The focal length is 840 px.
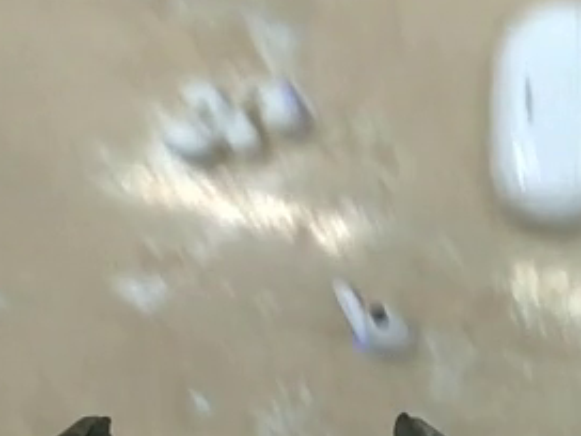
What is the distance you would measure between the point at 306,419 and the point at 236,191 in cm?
8.4

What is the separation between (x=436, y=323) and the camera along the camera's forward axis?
26.8 cm

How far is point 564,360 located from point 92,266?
6.67 inches

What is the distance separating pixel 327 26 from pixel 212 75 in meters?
0.045

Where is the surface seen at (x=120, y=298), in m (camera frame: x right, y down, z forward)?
(-0.062, 0.030, 0.306)

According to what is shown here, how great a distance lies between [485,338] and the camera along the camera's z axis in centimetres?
26.2

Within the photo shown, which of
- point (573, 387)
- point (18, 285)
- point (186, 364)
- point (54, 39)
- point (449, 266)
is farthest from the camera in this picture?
point (54, 39)

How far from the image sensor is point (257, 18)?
1.031 feet

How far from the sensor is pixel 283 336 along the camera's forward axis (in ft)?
0.929

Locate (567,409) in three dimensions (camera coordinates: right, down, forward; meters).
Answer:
(0.083, 0.057, 0.250)

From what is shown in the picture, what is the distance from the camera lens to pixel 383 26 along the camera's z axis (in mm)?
298

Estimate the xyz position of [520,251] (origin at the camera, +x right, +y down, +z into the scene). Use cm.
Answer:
(7.1, 1.1, 26.6)

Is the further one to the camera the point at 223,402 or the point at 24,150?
the point at 24,150

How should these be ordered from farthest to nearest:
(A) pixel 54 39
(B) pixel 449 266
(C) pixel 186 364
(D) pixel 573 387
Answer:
(A) pixel 54 39
(C) pixel 186 364
(B) pixel 449 266
(D) pixel 573 387

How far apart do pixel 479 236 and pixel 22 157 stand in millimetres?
180

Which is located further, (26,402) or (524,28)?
(26,402)

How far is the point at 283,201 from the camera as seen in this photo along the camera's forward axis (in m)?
0.294

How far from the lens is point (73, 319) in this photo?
310mm

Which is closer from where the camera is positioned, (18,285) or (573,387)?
(573,387)

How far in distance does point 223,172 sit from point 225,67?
0.039m

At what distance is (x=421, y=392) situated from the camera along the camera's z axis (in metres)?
0.264

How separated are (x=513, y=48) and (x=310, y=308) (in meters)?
0.102

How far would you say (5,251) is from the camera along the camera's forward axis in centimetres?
32.6
